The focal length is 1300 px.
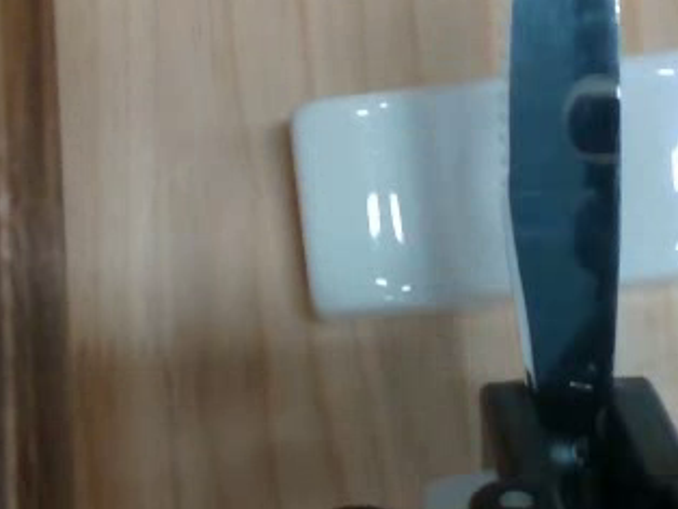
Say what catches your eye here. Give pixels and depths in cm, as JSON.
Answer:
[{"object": "serrated blade", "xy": [564, 108], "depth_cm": 17.7}]

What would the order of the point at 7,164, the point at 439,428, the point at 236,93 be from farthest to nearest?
the point at 236,93 > the point at 439,428 > the point at 7,164

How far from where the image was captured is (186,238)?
0.914ft

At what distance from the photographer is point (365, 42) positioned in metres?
0.28

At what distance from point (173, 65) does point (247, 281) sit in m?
0.05

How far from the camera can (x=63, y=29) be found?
0.29 meters

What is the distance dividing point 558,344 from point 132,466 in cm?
11.9

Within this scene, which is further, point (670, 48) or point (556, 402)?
point (670, 48)

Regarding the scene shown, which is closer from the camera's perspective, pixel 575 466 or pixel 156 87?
pixel 575 466

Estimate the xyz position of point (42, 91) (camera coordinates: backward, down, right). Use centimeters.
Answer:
(-18.4, -2.3, -4.1)

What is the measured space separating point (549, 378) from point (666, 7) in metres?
0.11

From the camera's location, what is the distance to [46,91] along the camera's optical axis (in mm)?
186

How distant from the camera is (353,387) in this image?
0.867 ft

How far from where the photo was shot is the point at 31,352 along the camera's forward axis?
173 millimetres

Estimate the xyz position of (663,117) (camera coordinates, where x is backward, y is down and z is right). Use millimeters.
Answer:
(-243, -26, 60)

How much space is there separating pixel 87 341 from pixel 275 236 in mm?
47

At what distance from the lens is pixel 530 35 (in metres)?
0.18

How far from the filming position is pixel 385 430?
26.1cm
